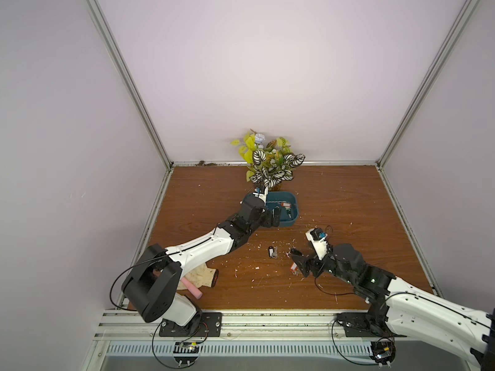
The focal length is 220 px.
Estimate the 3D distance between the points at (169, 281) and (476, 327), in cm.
60.2
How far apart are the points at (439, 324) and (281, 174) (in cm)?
61.3
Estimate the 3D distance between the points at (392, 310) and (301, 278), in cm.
30.6
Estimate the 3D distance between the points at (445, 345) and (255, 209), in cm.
54.9
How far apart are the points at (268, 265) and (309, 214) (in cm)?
31.0
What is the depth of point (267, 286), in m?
0.834
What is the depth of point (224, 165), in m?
1.269
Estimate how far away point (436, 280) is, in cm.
89.1
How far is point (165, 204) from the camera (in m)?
1.099
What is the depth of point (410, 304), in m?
0.513
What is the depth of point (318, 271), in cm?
69.6
